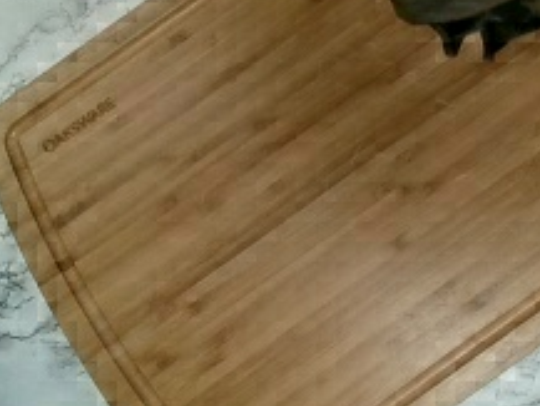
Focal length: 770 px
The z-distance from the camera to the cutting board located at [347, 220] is 433 mm.
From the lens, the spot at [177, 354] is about 444 mm away.
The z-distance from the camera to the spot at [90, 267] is 459 mm.
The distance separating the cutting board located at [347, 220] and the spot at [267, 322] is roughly 73 mm.
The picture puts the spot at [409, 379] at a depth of 419 mm.
